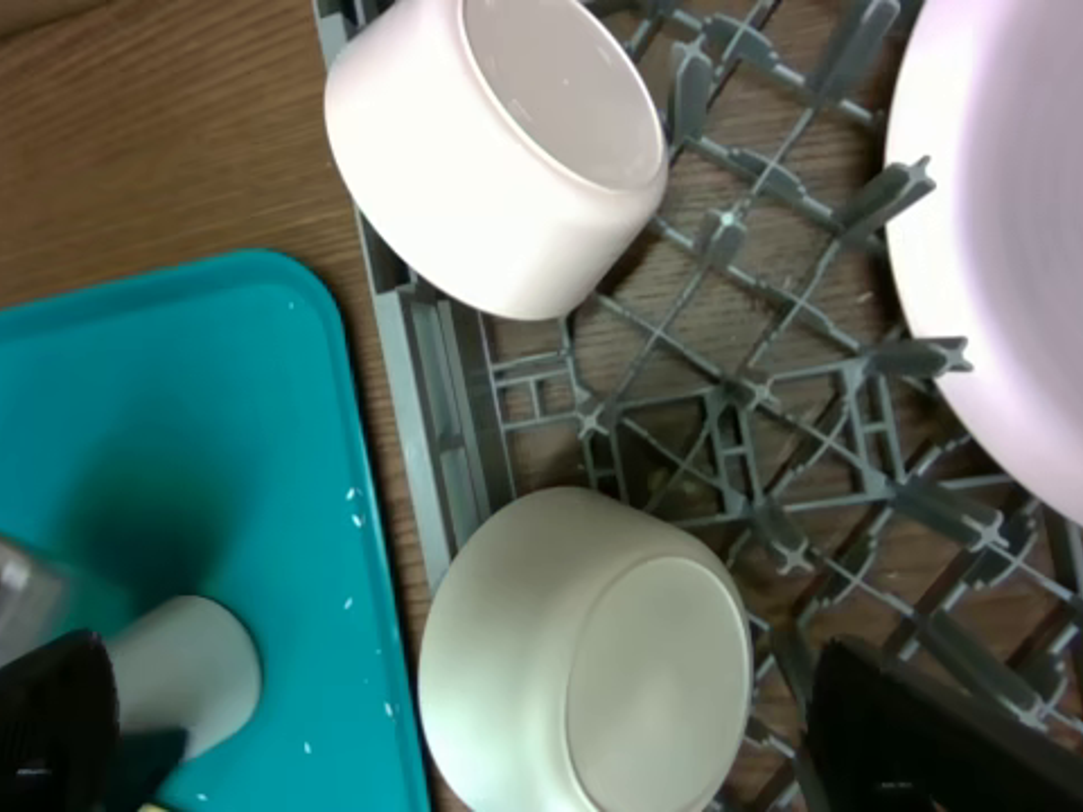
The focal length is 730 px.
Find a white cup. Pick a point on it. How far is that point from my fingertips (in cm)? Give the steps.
Where the fingertips would meet: pixel (458, 672), depth ~ 9.5 cm
White cup: pixel (585, 668), depth ~ 20.6 cm
Ahead = object depth - fingertip depth = 20.6 - 9.5 = 11.1 cm
Right of the fingertips ~ 3.6 cm
Down from the fingertips ~ 4.0 cm
Distance = sqrt(ahead**2 + right**2 + down**2) = sqrt(11.1**2 + 3.6**2 + 4.0**2) = 12.3 cm
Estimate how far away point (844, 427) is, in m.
0.285
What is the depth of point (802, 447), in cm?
29.0
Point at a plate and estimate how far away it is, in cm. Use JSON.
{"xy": [1041, 100], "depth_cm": 21.1}
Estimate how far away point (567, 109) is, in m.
0.212
